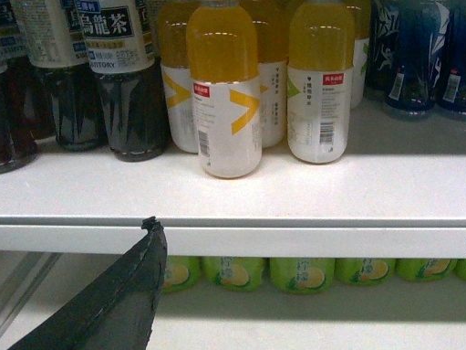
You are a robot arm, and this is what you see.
In the left-right direction, how far is the blue bottles at 443,36 from the fingers? If it isn't there, say 'NOT_FOUND'.

Right: 19 centimetres

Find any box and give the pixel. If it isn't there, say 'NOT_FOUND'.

NOT_FOUND

